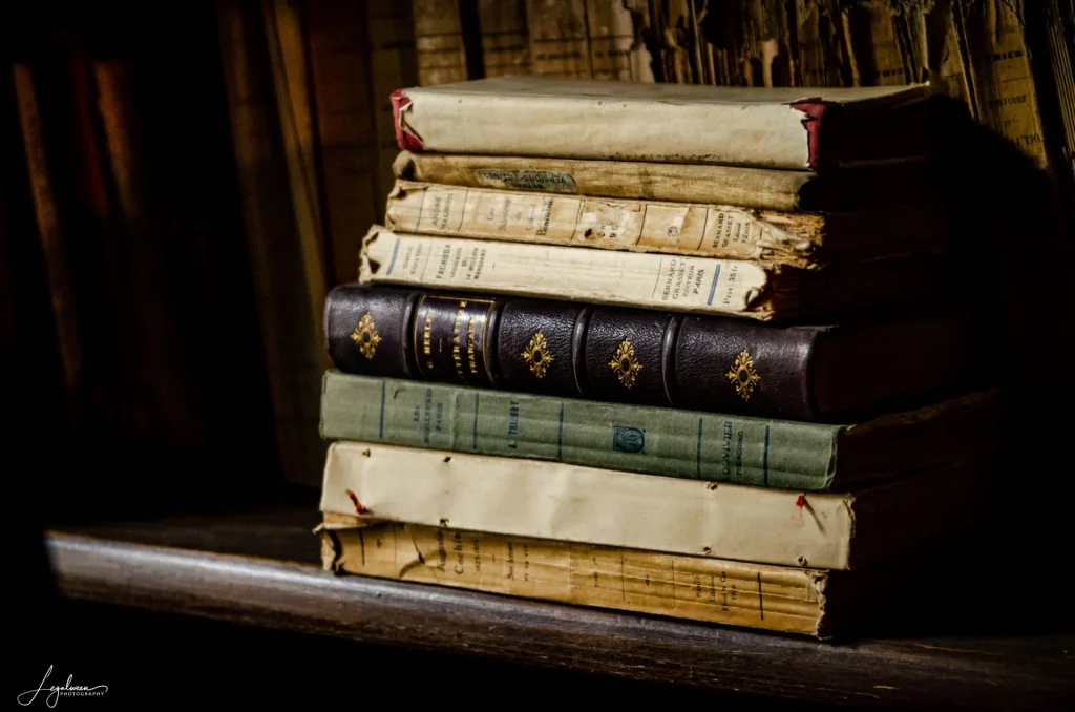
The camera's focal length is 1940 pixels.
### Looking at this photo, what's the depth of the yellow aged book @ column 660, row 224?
Around 65.9 centimetres

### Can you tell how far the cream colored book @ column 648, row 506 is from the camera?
Around 66.1 centimetres

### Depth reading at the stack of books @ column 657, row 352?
Around 65.0 centimetres

